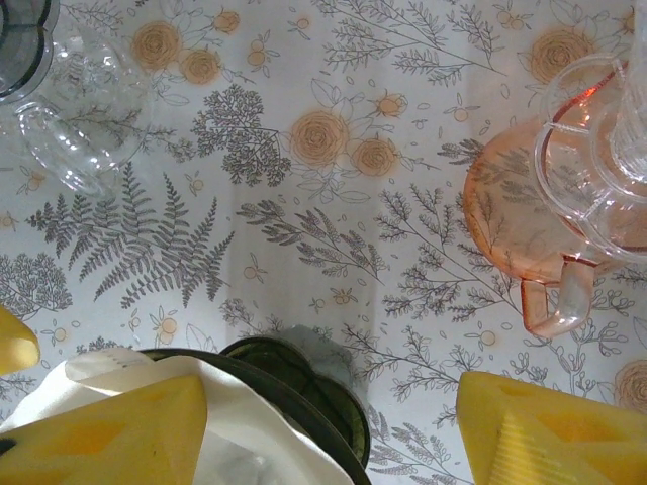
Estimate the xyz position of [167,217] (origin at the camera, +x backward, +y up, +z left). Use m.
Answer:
(-0.279, 0.017, 0.113)

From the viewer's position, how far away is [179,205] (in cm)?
27.9

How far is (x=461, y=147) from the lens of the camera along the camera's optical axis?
26.4cm

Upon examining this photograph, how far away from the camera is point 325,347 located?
0.845 feet

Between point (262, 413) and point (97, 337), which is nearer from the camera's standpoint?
point (262, 413)

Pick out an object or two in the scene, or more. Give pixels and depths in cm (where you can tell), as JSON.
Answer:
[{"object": "pink glass pitcher", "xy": [516, 212]}, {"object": "filter", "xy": [244, 435]}, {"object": "dripper", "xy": [344, 405], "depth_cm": 16.2}, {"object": "clear glass", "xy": [82, 121]}]

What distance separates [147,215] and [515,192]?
0.252 m

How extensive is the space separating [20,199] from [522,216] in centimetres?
35.8

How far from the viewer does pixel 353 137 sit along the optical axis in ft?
0.895

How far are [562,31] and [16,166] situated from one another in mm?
407

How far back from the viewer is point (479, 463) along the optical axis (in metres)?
0.082

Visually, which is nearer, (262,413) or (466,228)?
(262,413)

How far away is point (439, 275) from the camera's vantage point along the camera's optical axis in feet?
0.839

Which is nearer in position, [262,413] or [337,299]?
[262,413]

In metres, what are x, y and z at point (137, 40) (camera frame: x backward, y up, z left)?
(-0.299, 0.154, 0.144)

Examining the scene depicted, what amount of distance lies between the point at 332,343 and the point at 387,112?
0.161 m

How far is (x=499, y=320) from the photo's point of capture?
24.9 cm

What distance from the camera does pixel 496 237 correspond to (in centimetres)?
25.2
